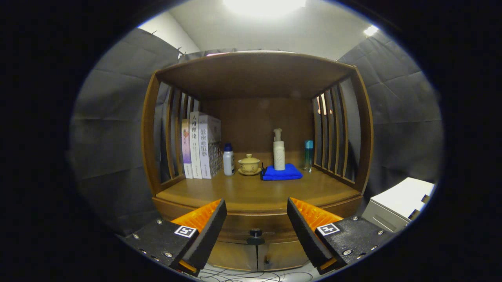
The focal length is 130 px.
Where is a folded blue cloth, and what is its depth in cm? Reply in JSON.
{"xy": [282, 173], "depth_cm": 42.4}
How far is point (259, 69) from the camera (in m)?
0.28
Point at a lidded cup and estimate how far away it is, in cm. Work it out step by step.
Pixel: (249, 164)
Edges: (239, 165), (259, 165)
Apparent size = 259 - 239 = 20 px
True size ≈ 7.0 cm
Depth = focal length × true size / apparent size = 130 × 7.0 / 20 = 45.5 cm
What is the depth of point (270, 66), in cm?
26.7
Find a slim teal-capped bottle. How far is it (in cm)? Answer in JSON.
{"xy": [309, 155], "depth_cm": 47.4}
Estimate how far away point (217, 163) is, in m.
0.51
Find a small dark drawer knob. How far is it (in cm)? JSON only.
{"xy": [255, 234], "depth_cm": 21.5}
